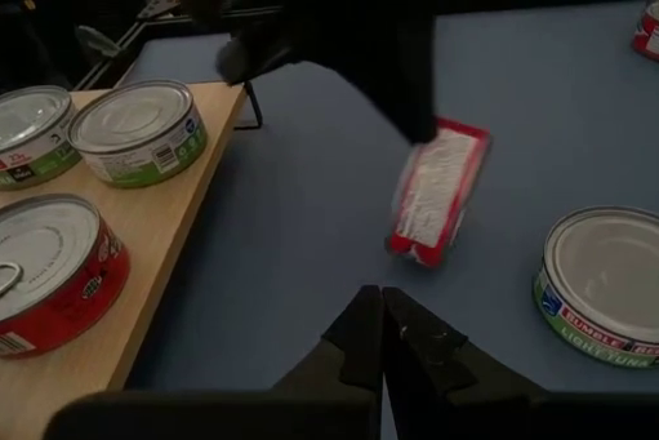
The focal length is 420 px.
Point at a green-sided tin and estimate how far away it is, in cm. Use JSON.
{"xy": [137, 134], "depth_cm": 26.7}
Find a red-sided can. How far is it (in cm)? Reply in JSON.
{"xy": [441, 169], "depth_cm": 21.6}
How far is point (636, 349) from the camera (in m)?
0.198
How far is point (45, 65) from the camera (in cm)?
198.5
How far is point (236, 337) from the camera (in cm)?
25.1
